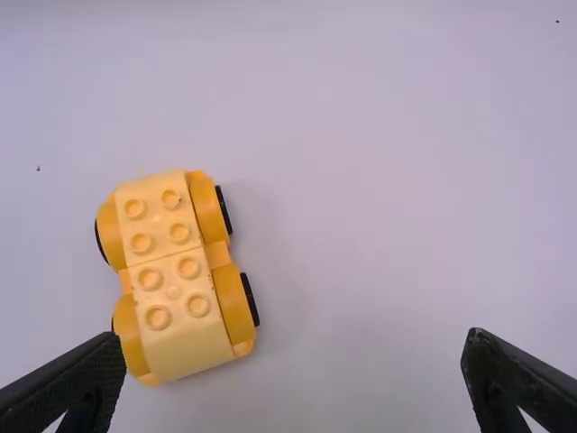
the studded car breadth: 2.0 inches
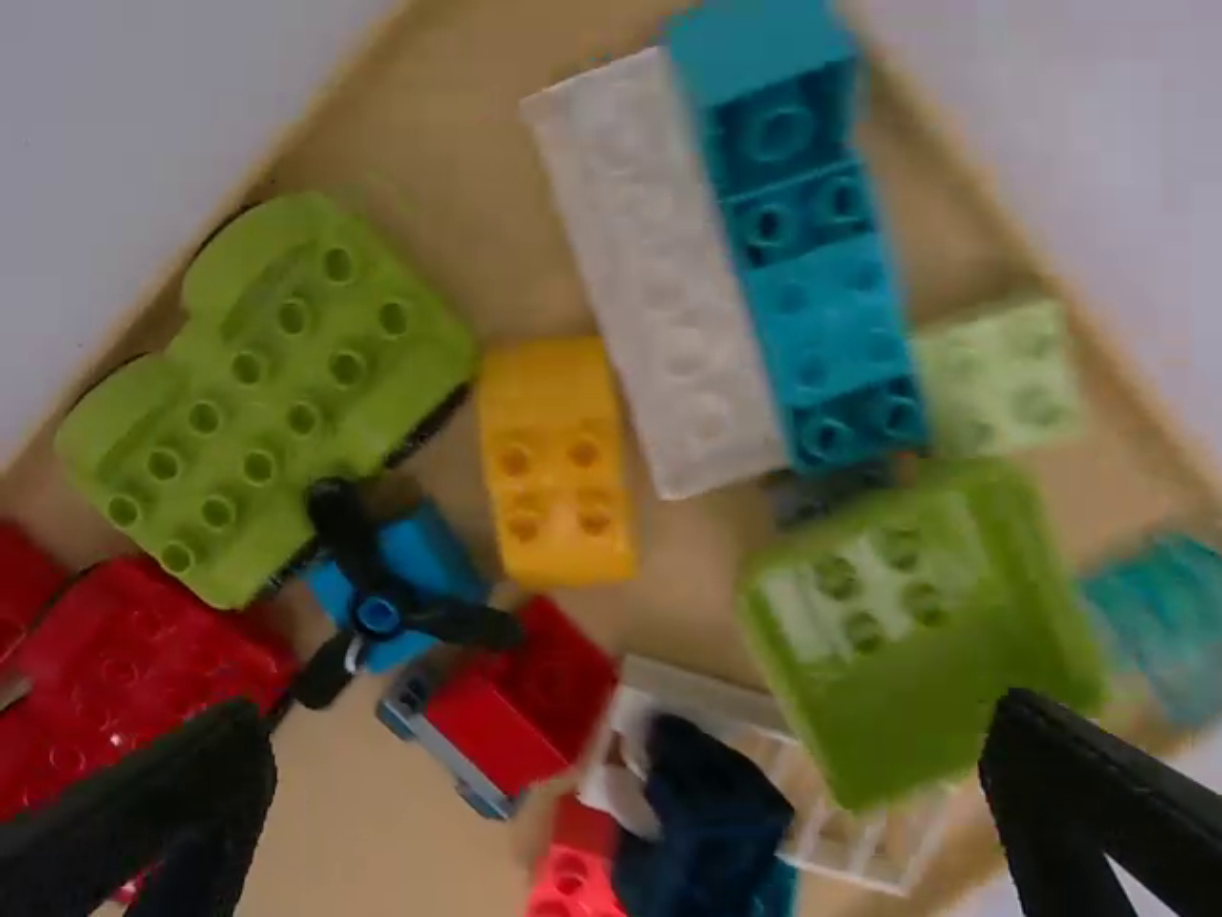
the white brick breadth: 1.3 inches
